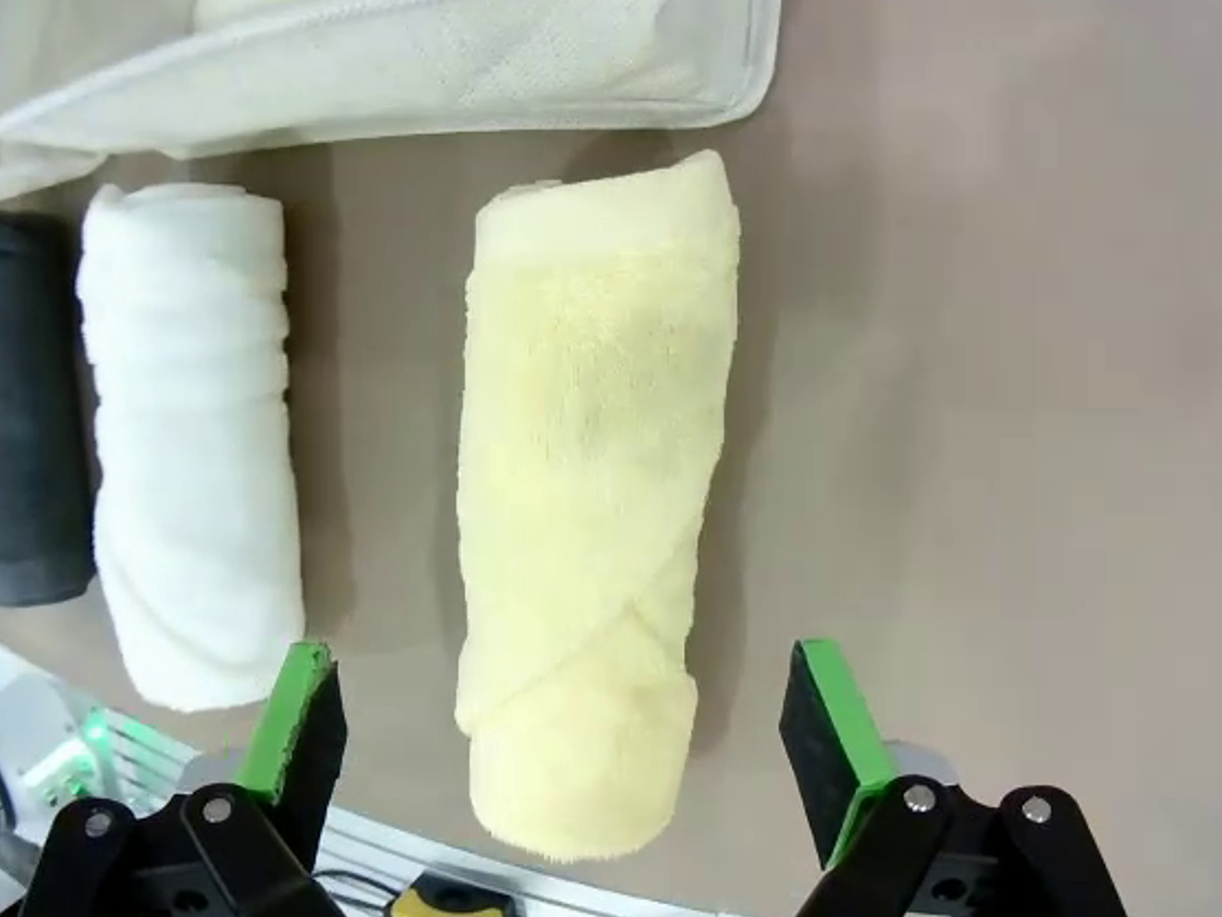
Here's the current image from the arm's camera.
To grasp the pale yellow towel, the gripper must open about 74 millimetres.
